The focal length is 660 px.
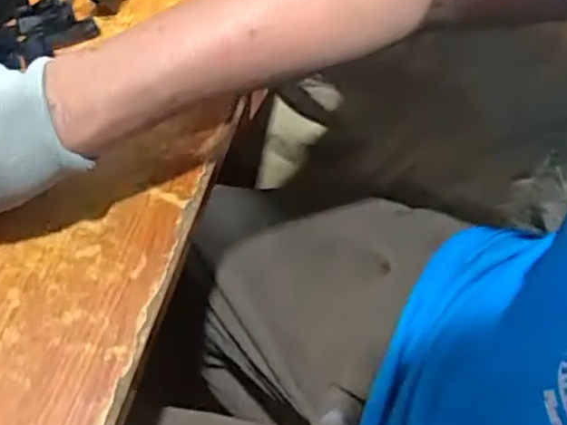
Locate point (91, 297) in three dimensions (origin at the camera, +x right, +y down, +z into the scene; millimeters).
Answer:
(-104, 46, 352)

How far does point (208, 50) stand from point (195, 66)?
10 millimetres

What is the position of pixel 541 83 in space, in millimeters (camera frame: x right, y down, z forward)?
(176, -92, 479)

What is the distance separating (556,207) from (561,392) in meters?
0.315

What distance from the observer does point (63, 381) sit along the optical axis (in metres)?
0.327

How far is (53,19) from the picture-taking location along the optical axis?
438 mm

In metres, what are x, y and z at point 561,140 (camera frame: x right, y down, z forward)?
(0.196, -0.054, 0.503)

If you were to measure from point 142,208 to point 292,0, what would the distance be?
0.147m

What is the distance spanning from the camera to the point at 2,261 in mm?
354

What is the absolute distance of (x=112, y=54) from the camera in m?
0.317

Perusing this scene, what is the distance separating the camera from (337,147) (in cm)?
61.3

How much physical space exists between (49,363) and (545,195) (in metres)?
0.407

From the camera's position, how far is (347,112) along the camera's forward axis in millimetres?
591

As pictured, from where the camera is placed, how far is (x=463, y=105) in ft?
1.739

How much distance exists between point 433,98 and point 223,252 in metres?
0.212

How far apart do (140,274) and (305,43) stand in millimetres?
153

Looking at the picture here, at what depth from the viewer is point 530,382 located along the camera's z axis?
1.019 ft

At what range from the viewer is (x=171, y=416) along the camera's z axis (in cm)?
46.6
